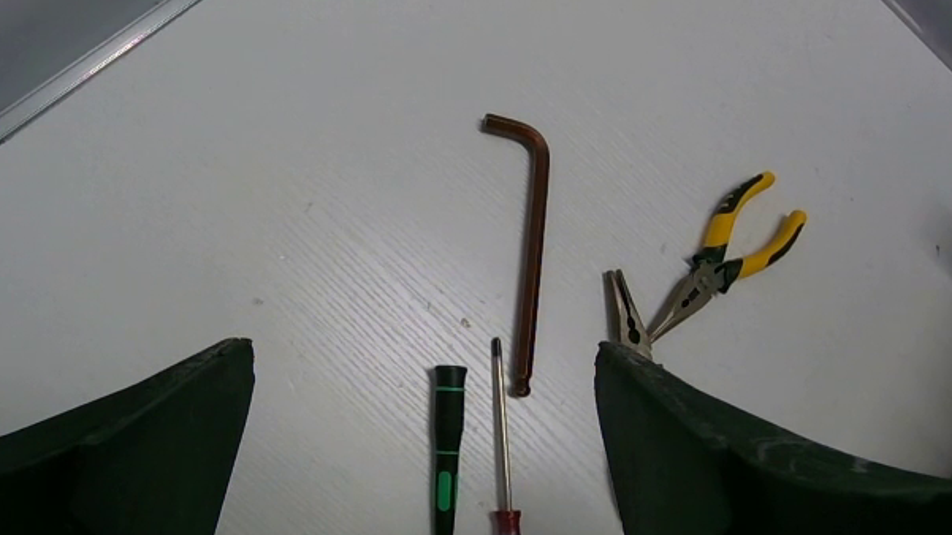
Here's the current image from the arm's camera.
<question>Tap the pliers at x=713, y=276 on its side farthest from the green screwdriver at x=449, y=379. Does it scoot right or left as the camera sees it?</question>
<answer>left</answer>
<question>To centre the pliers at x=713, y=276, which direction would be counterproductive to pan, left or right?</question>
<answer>left</answer>
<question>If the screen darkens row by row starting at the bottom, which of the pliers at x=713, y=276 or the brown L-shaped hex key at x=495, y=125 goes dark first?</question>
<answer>the pliers</answer>
